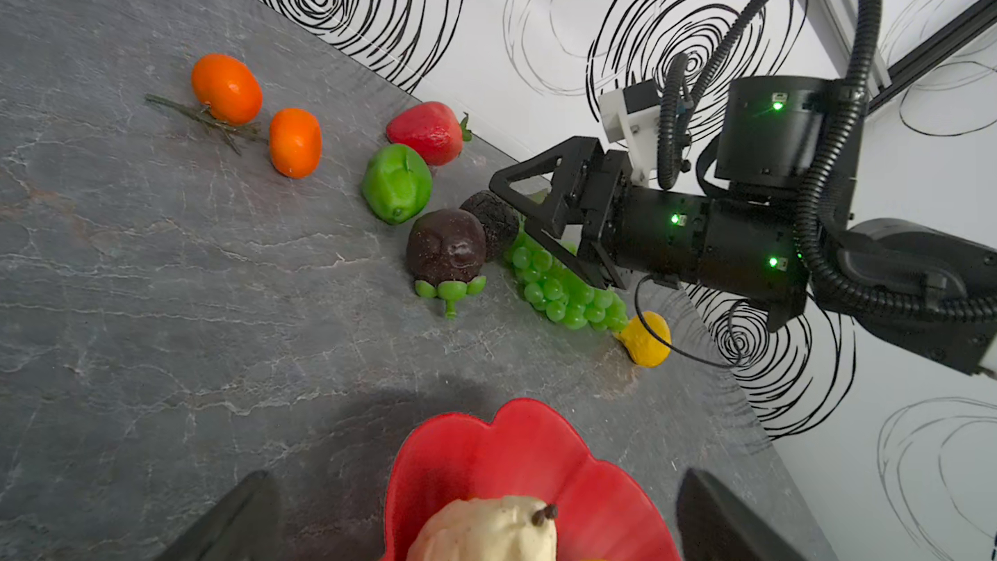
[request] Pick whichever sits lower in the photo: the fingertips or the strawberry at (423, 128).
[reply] The fingertips.
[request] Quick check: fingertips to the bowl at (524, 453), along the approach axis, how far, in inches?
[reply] 5.0 in.
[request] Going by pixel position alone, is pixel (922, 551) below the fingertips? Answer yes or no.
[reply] Yes.
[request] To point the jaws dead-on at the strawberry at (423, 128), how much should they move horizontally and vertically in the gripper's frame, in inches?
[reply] Left: 2.0 in and down: 1.3 in.
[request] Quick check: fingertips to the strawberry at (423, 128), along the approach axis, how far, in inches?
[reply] 14.6 in.
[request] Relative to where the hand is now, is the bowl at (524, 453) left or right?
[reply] Right.
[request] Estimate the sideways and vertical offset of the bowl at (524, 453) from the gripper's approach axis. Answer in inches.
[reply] Right: 1.1 in and down: 5.8 in.
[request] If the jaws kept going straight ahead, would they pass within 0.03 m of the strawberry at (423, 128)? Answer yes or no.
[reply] No.
